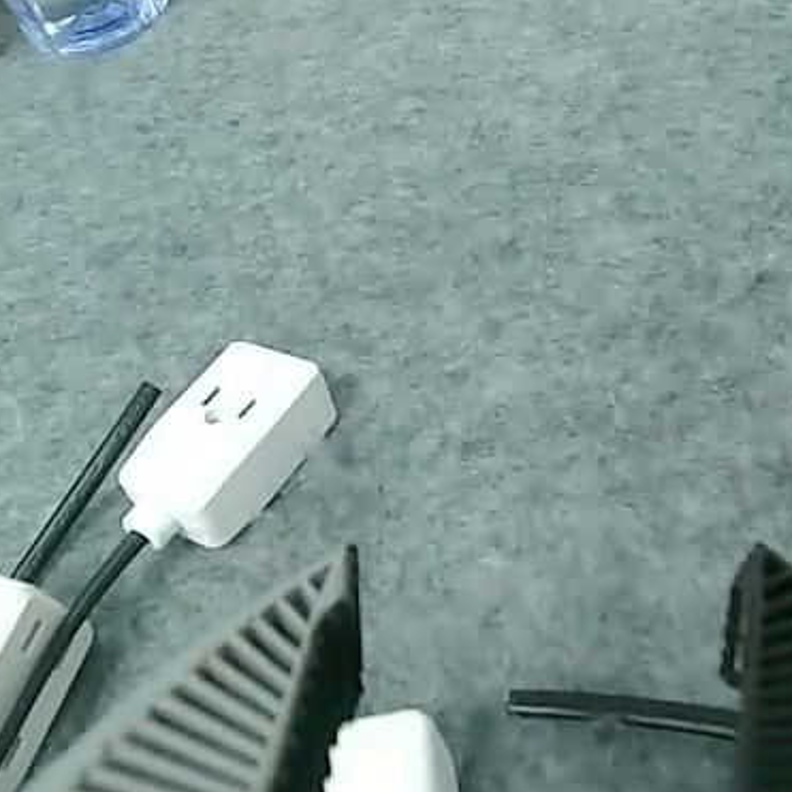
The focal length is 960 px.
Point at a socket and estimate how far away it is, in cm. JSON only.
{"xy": [229, 440], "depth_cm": 22.0}
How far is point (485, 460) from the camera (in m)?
0.229
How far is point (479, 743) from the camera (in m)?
0.189
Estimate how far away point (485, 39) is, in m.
0.340
